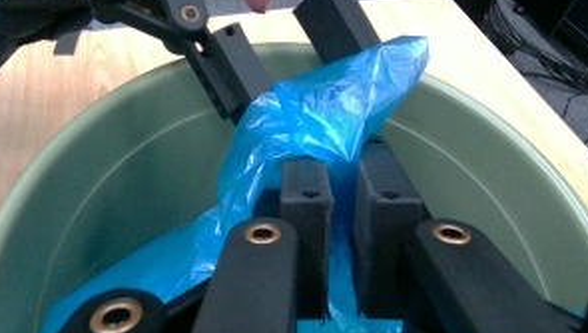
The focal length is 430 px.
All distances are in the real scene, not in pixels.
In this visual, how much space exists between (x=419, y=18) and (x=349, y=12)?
1.602ft

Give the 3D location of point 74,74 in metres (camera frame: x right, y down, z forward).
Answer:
(-0.236, -0.099, 0.457)

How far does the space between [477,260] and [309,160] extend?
0.132 ft

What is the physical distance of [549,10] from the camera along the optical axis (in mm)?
1403

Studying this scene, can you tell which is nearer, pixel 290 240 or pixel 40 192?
pixel 290 240

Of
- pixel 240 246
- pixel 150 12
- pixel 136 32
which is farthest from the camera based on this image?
pixel 136 32

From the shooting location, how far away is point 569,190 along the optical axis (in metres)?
0.171

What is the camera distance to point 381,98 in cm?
10.1

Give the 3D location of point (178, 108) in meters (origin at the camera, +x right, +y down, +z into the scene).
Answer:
(-0.054, -0.027, 0.202)

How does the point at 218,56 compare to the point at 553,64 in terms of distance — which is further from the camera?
the point at 553,64

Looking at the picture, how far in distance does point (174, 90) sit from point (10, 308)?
0.104 metres

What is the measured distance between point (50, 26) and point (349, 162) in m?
0.217

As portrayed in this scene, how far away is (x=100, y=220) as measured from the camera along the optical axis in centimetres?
19.3

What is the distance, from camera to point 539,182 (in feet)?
0.584

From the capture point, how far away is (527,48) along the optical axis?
152.5 centimetres

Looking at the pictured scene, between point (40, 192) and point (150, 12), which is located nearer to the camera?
point (150, 12)

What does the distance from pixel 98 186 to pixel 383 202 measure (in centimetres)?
14.7

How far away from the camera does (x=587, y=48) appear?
135.3 centimetres

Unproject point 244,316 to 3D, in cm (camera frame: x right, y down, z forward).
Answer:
(-0.6, 1.9, 5.5)

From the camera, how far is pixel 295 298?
64 millimetres

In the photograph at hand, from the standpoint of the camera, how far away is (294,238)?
0.071 metres

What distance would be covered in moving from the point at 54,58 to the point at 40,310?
39.5 cm

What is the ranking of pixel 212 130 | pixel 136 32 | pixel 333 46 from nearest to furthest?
pixel 333 46
pixel 212 130
pixel 136 32
